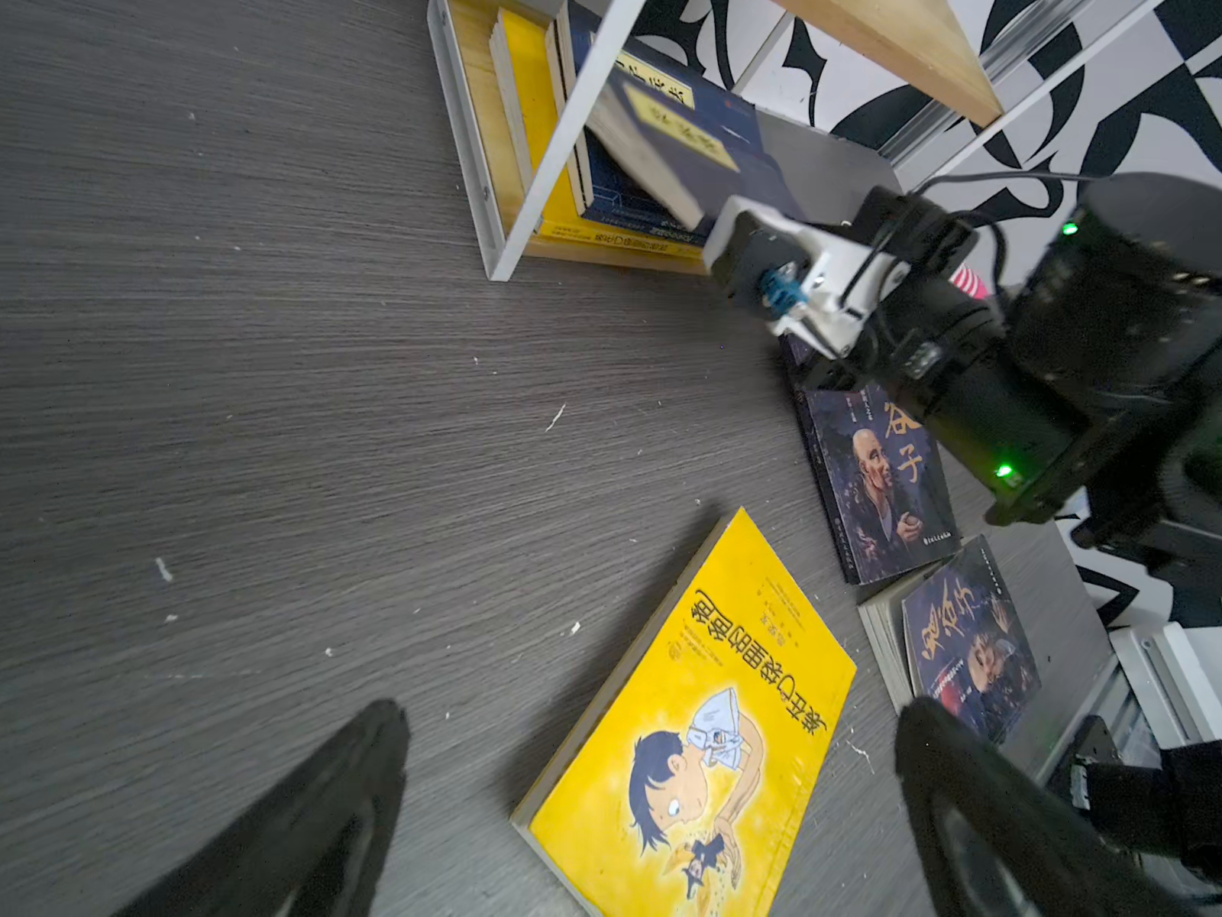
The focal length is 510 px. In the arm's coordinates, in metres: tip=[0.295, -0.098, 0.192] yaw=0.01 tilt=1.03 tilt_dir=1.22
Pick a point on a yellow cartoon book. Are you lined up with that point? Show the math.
Yellow cartoon book: pixel (663, 807)
Going straight down, the gripper lands at: (441, 725)
Gap right in the picture: about 0.112 m
Gap up in the picture: about -0.037 m
Picture right, in the arm's axes = (cos(yaw), sin(yaw)) = (cos(0.01), sin(0.01)) = (1.000, 0.010)
Picture up, in the arm's axes = (-sin(yaw), cos(yaw)) = (-0.010, 1.000)
Move = gap right * picture right + gap up * picture up = 0.112 * (1.000, 0.010) + (-0.037) * (-0.010, 1.000) = (0.112, -0.036) m
Goal = tip + move = (0.295, -0.098) + (0.112, -0.036) = (0.407, -0.134) m
Length of the move = sqrt(0.112^2 + (-0.036)^2) = 0.118 m
Lined up (within 0.02 m)? 0.118 >= 0.02, so no
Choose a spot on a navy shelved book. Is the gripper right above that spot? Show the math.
Navy shelved book: pixel (612, 202)
Going straight down, the gripper lands at: (441, 725)
Gap right in the picture: about 0.043 m
Gap up in the picture: about 0.267 m
Picture right, in the arm's axes = (cos(yaw), sin(yaw)) = (cos(0.01), sin(0.01)) = (1.000, 0.010)
Picture up, in the arm's axes = (-sin(yaw), cos(yaw)) = (-0.010, 1.000)
Move = gap right * picture right + gap up * picture up = 0.043 * (1.000, 0.010) + 0.267 * (-0.010, 1.000) = (0.040, 0.267) m
Goal = tip + move = (0.295, -0.098) + (0.040, 0.267) = (0.335, 0.169) m
Length of the move = sqrt(0.040^2 + 0.267^2) = 0.270 m
Lined up (within 0.02 m)? 0.270 >= 0.02, so no
